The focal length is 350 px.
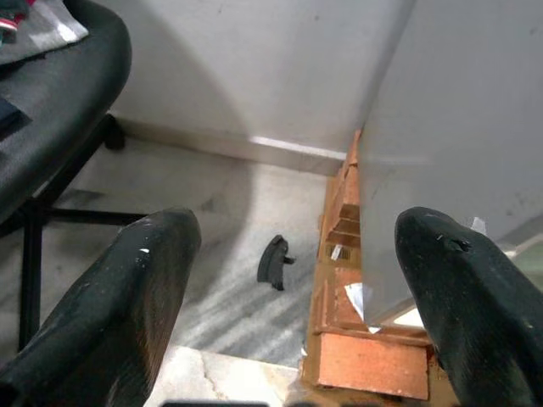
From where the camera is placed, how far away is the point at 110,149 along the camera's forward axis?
94.3cm

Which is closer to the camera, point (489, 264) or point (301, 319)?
point (489, 264)

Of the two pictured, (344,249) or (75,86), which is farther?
(344,249)

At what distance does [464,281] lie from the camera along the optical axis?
0.07 m

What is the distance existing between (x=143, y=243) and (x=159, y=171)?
2.947 feet

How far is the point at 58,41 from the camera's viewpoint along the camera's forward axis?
0.43 meters

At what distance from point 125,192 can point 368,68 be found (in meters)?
0.65

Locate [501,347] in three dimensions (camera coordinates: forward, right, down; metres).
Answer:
(0.058, 0.040, 0.024)

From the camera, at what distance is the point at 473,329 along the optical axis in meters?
0.07

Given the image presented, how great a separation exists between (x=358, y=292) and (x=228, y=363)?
0.33 metres

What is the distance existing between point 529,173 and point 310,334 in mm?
591

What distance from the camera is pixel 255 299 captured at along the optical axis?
787 millimetres

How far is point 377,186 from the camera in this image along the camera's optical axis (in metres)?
0.57

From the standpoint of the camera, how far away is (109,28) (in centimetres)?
47.5

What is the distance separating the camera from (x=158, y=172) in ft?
3.02

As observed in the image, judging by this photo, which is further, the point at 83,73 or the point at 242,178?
the point at 242,178

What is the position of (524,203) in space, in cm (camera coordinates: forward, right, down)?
(22.9, 17.4, -0.3)

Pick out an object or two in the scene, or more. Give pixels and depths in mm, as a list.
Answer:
- grey marbled floor (211, 288): 795 mm
